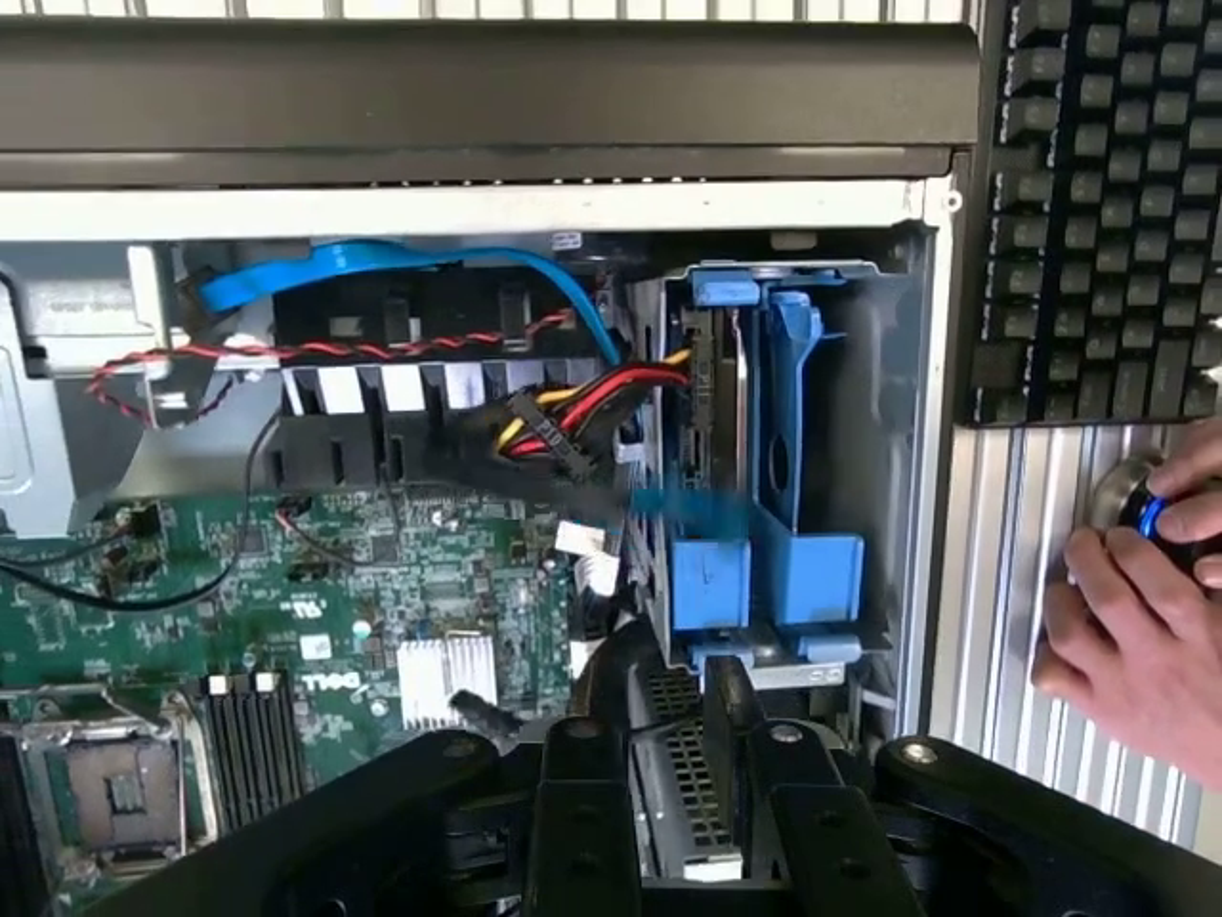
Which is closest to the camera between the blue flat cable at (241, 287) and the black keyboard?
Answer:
I'd say the blue flat cable.
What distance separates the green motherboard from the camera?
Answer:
Estimated at 36 cm.
